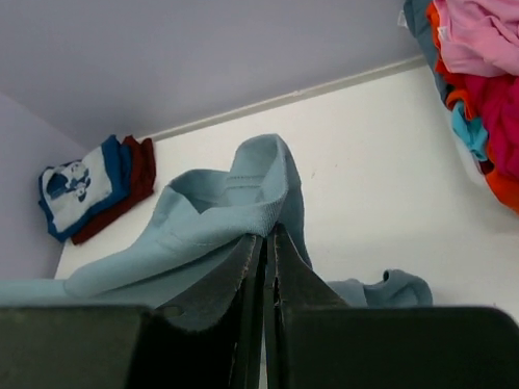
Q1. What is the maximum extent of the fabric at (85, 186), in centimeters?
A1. 24

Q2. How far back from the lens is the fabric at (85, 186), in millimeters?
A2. 931

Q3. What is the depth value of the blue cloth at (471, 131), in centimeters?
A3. 55

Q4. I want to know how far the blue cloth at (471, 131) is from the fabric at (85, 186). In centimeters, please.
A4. 80

